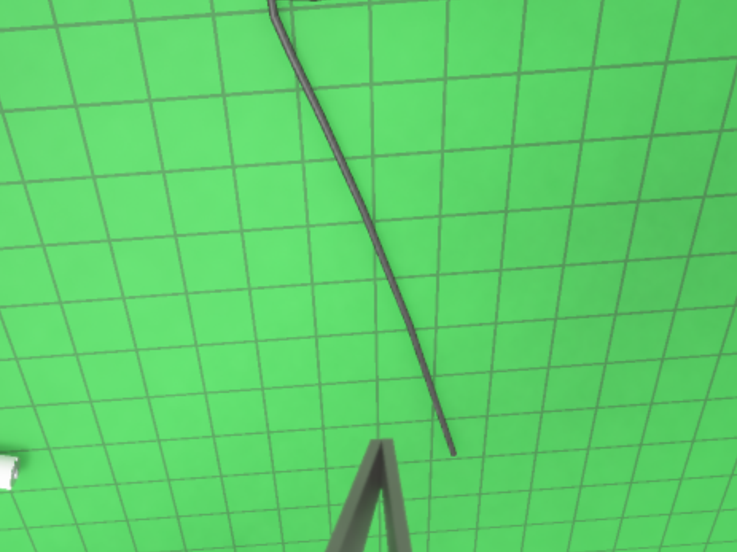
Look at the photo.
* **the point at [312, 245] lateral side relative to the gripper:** left
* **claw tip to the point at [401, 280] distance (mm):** 170
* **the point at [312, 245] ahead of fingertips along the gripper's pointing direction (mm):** 159
